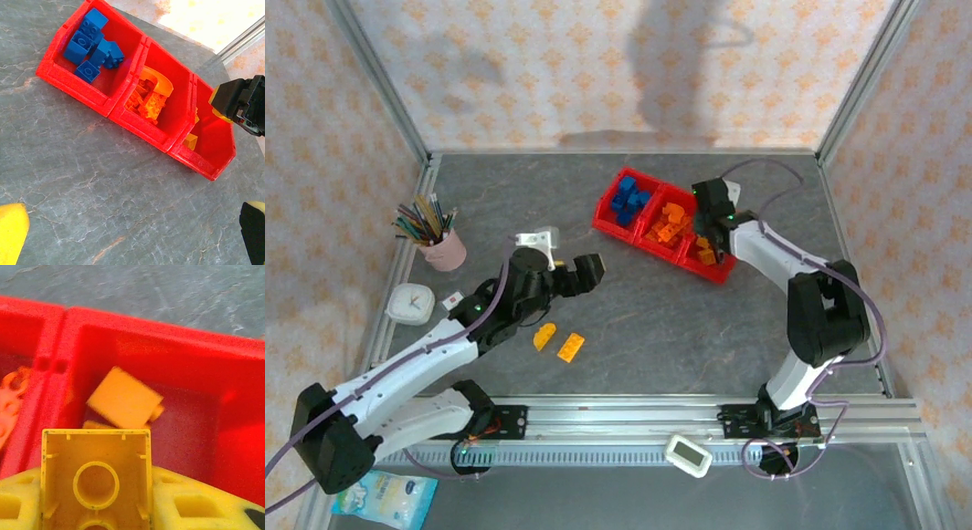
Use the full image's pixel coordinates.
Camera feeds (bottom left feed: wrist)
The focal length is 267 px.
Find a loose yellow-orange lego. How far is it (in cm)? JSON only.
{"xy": [124, 399], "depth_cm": 17.1}
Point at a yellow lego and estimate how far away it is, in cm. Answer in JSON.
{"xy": [96, 474], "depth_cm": 8.3}
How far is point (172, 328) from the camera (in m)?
0.136
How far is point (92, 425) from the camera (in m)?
0.189
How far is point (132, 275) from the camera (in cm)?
23.7
